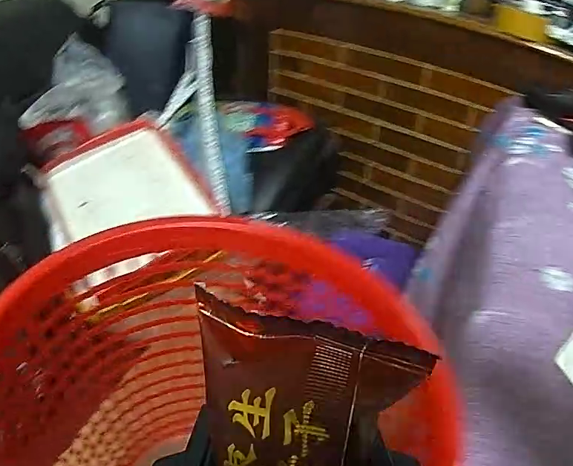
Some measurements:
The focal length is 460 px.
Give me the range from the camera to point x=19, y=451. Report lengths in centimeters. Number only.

16.1

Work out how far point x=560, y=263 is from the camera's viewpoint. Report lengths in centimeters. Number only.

29.2

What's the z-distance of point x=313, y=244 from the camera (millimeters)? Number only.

226

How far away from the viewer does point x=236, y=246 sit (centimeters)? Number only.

23.2

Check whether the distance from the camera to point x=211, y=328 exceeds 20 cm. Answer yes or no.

no

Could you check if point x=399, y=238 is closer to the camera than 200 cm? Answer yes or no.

yes

